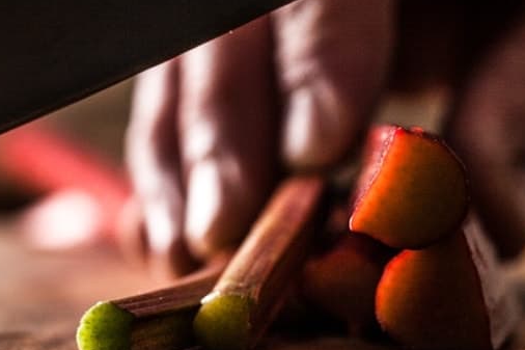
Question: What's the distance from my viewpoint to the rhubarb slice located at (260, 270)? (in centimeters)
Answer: 40.1 cm

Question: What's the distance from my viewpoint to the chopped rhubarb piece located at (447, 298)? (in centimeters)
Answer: 39.6 cm

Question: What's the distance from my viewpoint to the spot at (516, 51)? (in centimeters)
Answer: 50.8 cm

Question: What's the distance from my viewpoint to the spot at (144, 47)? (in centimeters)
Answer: 38.7 cm

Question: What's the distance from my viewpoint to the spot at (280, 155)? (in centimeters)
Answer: 48.1 cm

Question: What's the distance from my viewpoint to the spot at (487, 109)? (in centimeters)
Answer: 49.2 cm

